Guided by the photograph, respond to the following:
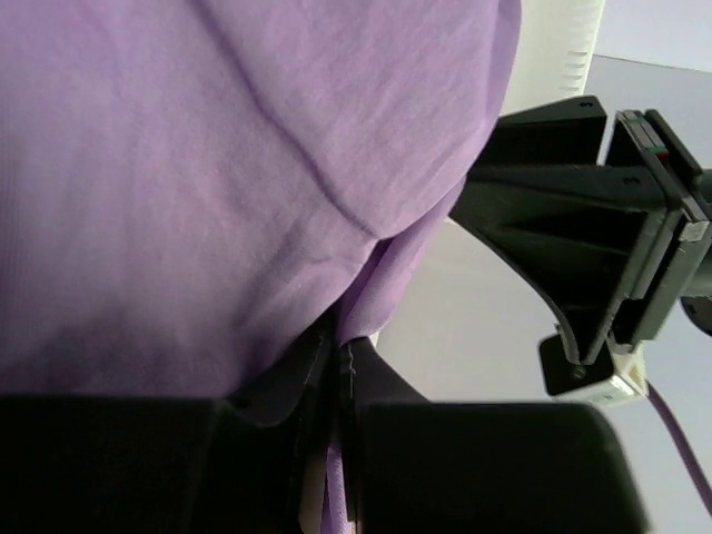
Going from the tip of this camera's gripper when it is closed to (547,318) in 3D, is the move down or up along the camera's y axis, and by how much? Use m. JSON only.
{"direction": "down", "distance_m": 0.053}

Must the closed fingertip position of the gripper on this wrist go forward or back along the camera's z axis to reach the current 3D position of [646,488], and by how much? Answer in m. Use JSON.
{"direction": "forward", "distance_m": 0.472}

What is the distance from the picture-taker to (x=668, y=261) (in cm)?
16.5

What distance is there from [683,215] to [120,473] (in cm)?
17.8

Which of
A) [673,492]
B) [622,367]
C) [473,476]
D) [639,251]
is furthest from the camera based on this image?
[673,492]

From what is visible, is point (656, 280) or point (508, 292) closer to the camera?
point (656, 280)

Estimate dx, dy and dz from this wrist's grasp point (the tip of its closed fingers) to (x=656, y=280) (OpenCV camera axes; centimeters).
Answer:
(12.7, -1.4, 2.4)

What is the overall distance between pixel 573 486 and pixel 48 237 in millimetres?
89

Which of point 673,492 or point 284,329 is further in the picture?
point 673,492

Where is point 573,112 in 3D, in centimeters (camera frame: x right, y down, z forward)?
(9.4, -7.0, 18.8)

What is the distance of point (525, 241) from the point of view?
0.180 m

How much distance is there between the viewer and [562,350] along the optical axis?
262 mm

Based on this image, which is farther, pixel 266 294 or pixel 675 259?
pixel 675 259

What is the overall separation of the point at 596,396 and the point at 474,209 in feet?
0.520

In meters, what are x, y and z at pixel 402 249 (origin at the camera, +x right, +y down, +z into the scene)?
(0.014, -0.007, 0.129)

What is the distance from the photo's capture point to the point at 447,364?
2.227 feet

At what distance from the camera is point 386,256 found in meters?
0.131

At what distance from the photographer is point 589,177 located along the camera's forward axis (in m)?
0.158

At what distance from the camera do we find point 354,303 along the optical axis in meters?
0.133

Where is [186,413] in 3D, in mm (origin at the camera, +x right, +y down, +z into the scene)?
(-13, 11, 34)

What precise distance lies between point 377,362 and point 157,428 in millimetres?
70

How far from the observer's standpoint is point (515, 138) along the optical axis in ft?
0.625

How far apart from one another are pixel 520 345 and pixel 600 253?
0.530 m

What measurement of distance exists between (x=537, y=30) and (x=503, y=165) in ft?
1.069

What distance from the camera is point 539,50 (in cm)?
43.1

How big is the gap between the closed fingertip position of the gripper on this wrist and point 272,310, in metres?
0.041

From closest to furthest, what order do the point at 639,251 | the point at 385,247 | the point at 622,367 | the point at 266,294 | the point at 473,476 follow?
1. the point at 473,476
2. the point at 266,294
3. the point at 385,247
4. the point at 639,251
5. the point at 622,367
